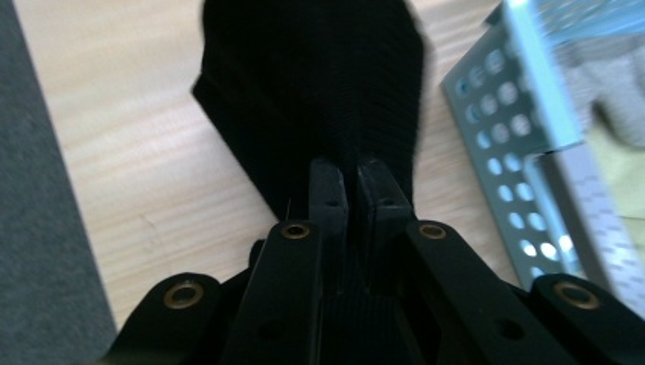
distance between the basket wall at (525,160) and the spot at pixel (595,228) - 1.7in.
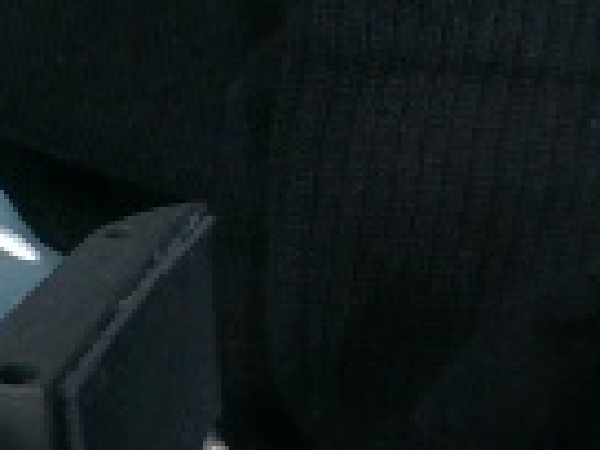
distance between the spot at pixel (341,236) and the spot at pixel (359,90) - 0.7in.
